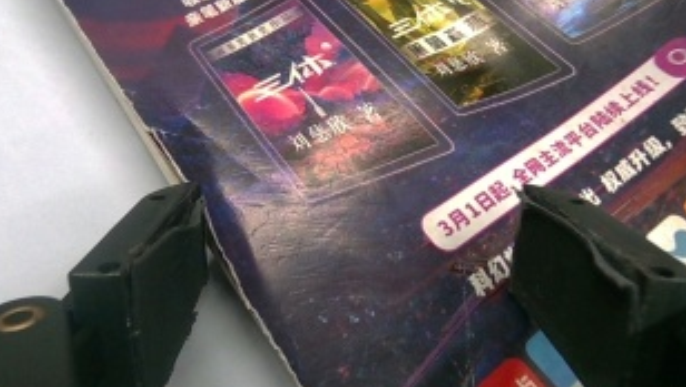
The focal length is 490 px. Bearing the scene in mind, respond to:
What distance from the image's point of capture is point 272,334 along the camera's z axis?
0.093 meters

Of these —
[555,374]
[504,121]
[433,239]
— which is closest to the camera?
[555,374]

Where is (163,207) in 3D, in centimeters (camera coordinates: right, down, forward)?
(-3.0, 0.2, 7.9)

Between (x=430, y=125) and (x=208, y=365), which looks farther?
(x=430, y=125)

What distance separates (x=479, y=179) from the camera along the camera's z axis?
0.120 metres

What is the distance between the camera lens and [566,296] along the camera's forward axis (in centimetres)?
7.8

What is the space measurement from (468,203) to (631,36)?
0.273 ft

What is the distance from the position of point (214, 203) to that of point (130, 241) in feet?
0.090

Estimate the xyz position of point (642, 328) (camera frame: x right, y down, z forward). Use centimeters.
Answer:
(3.8, 1.7, 6.4)

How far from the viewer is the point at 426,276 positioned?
0.097 meters

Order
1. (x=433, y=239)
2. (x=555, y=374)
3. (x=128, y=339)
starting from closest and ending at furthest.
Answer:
(x=128, y=339) → (x=555, y=374) → (x=433, y=239)

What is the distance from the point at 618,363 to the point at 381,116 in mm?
77

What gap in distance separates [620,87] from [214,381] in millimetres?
131

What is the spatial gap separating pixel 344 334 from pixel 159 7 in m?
0.103

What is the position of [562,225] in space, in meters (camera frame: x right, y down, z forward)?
(0.035, 0.005, 0.079)

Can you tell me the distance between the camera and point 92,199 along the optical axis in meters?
0.109

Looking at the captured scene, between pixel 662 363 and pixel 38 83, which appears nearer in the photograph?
pixel 662 363

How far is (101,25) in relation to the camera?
0.123 metres

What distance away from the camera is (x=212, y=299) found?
96mm

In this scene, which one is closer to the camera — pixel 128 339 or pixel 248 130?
pixel 128 339

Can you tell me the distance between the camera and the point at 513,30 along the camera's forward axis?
149mm

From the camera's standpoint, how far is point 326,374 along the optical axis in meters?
0.084

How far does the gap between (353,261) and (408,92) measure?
0.189ft
